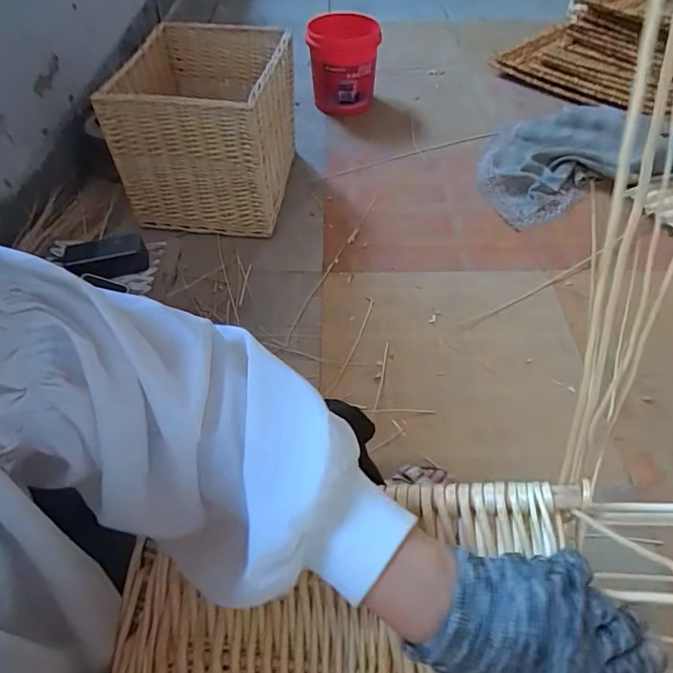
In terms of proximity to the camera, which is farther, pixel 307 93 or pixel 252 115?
pixel 307 93

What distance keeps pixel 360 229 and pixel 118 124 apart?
0.686 m

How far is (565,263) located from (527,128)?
0.729 meters

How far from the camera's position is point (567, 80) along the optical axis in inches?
82.34

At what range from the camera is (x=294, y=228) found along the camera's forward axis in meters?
1.489

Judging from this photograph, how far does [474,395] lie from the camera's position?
109.9cm

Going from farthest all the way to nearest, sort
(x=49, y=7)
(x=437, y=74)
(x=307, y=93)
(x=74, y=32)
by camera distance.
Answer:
(x=437, y=74), (x=307, y=93), (x=74, y=32), (x=49, y=7)

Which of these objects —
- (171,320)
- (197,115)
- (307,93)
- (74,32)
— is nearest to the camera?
(171,320)

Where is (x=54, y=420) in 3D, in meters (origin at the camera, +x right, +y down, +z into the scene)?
(-0.152, 0.045, 0.264)

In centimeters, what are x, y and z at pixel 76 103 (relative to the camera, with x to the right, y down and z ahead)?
(-83.2, -74.5, 156.4)

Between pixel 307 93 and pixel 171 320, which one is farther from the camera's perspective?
pixel 307 93

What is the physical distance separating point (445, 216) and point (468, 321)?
1.450 ft

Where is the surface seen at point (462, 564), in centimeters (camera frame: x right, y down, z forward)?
(7.2, 13.0, 27.9)

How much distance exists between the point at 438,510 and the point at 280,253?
1.163 m

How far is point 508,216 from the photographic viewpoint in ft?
5.026

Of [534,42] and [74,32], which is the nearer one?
[74,32]

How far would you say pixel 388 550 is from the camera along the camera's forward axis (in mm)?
281

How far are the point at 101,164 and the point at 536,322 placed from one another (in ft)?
4.560

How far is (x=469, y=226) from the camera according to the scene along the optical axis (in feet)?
4.869

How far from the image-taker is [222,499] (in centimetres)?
32.9

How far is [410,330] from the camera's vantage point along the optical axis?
1211mm

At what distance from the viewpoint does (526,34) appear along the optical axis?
7.327 feet

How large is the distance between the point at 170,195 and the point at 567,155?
128.2 cm
